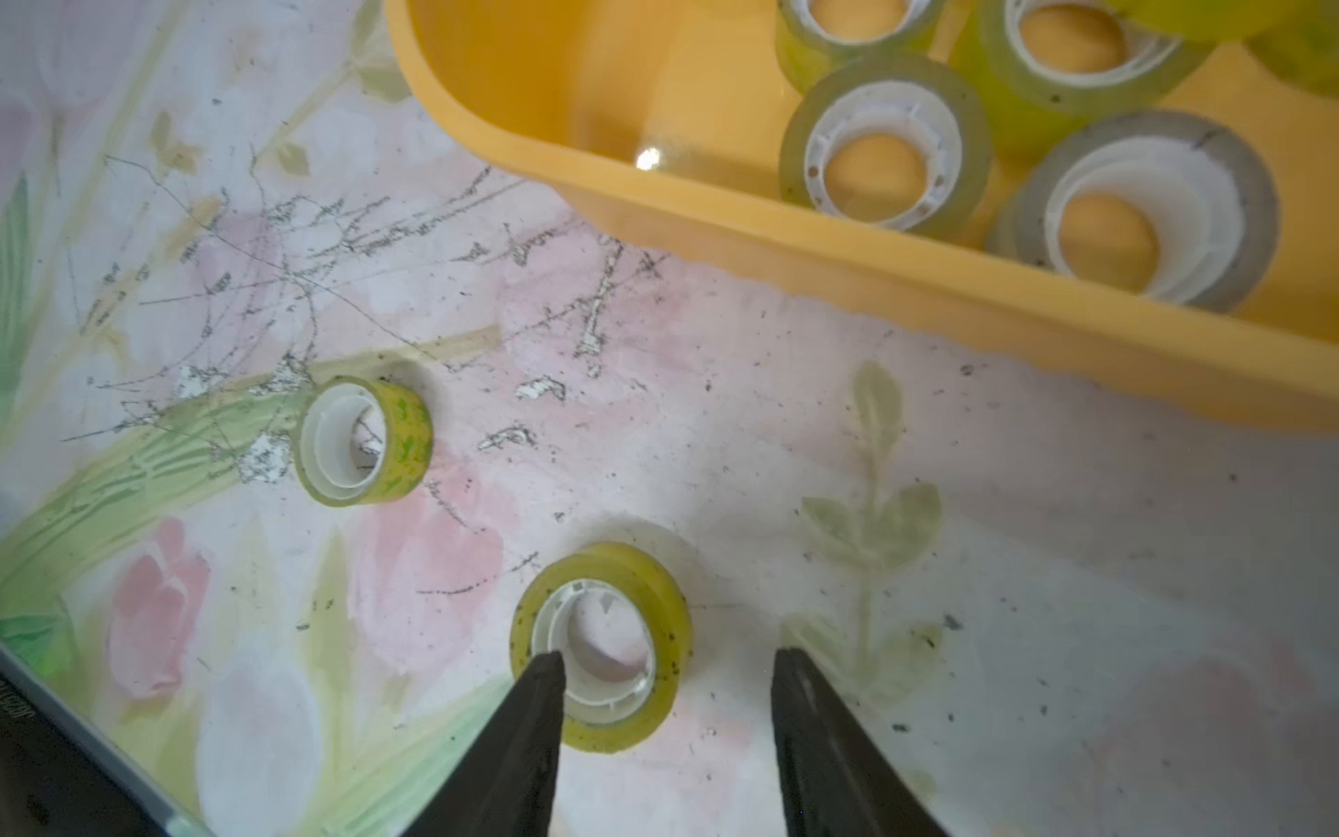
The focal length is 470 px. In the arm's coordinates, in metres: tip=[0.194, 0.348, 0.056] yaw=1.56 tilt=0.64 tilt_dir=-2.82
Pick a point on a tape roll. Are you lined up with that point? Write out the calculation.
Tape roll: pixel (616, 713)
Going straight down, the gripper lands at: (694, 627)
Error right in the image ≈ -0.020 m
Error up in the image ≈ -0.020 m
Image right, in the arm's axes = (cos(yaw), sin(yaw)) = (cos(1.56), sin(1.56)) = (0.011, 1.000)
Image up, in the arm's axes = (-sin(yaw), cos(yaw)) = (-1.000, 0.011)
Move = error right · image right + error up · image up = -0.020 · (0.011, 1.000) + (-0.020) · (-1.000, 0.011) = (0.020, -0.020) m
Goal = tip + move = (0.194, 0.348) + (0.020, -0.020) = (0.214, 0.328) m
Distance to move = √(0.020² + (-0.020)²) = 0.028 m
Lined up (within 0.02 m)? 0.028 ≥ 0.02, so no
